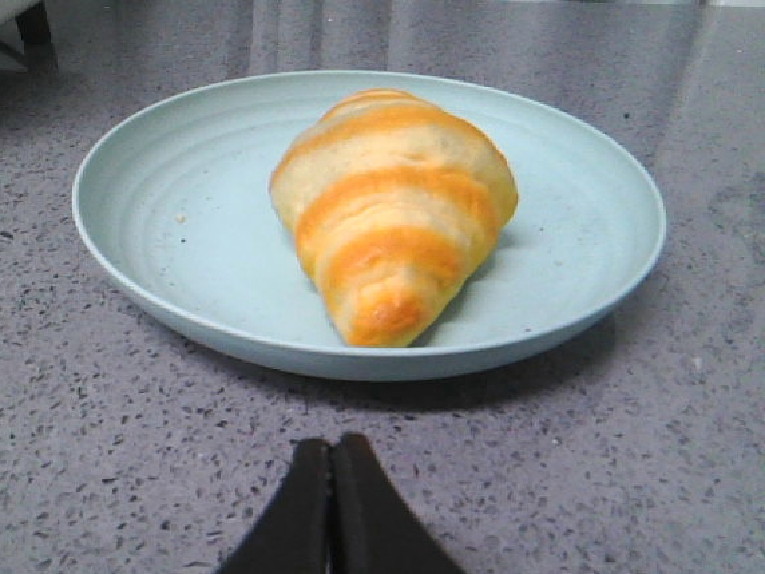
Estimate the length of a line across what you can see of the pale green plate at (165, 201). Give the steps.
Real size ≈ 18.6 cm
Opposite edges: (73, 214), (665, 237)
Size in pixels = √((665 − 73)² + (237 − 214)²) = 592 px
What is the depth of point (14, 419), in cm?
18.0
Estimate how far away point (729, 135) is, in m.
0.337
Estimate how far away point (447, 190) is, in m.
0.207
